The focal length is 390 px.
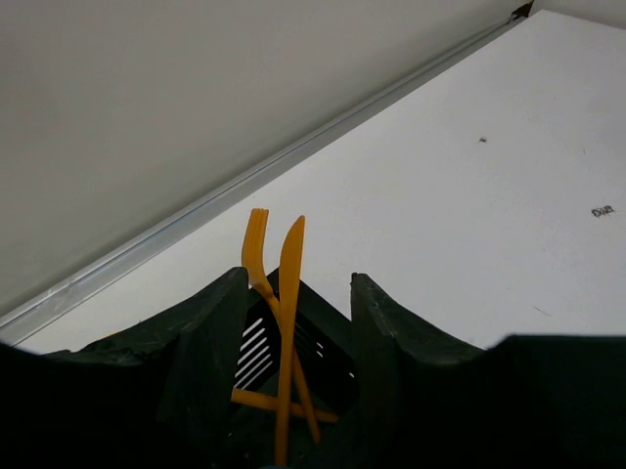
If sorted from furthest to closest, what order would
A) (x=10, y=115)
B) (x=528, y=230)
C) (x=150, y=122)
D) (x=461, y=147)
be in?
(x=461, y=147)
(x=528, y=230)
(x=150, y=122)
(x=10, y=115)

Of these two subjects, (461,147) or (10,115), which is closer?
(10,115)

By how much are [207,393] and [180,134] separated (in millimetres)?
371

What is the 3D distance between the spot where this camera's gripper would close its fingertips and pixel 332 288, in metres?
0.227

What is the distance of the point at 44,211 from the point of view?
360mm

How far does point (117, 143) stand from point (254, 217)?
0.793 ft

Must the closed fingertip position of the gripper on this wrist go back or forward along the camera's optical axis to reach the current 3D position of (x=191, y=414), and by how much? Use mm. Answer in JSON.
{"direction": "back", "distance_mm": 61}

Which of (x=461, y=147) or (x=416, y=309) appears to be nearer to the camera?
(x=416, y=309)

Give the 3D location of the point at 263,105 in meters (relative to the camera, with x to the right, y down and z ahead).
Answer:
(-0.062, -0.166, 0.478)

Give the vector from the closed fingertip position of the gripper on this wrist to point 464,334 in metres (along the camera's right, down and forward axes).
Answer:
(0.140, 0.069, 0.190)

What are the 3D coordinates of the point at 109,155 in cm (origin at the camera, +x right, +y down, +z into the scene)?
(-20.0, -8.1, 37.4)

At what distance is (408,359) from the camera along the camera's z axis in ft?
0.213

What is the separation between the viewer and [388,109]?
0.577 m

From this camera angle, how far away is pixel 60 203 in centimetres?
36.6

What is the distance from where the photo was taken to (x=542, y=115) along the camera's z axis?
563 mm

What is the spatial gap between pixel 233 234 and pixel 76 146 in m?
0.168

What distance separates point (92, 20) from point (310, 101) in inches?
11.41

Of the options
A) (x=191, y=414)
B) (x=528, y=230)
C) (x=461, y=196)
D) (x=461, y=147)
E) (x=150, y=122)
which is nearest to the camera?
(x=191, y=414)

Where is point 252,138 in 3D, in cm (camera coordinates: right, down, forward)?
(-7.8, -12.9, 49.7)

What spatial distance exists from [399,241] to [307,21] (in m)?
0.283

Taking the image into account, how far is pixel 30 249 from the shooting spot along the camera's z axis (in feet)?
1.218

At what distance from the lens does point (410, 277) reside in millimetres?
380

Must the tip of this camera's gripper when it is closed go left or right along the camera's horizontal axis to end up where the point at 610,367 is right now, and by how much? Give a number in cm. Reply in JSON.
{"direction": "right", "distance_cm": 3.1}

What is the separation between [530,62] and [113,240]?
28.69 inches

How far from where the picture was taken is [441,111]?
0.573 metres

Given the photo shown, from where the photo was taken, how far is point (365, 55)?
1.844 ft

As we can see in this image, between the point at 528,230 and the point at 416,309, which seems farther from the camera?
the point at 528,230
